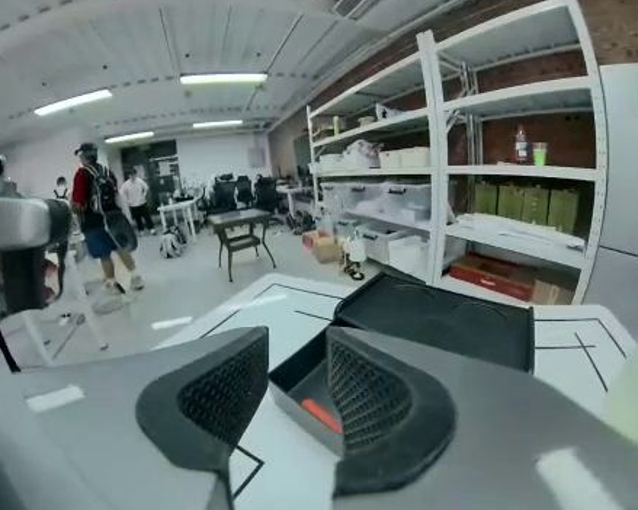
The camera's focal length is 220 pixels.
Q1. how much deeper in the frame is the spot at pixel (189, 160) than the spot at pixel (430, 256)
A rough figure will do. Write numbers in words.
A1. three hundred one centimetres

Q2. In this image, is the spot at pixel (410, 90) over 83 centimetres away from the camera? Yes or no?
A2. yes

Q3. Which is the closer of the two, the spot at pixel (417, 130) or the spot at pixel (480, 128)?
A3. the spot at pixel (480, 128)

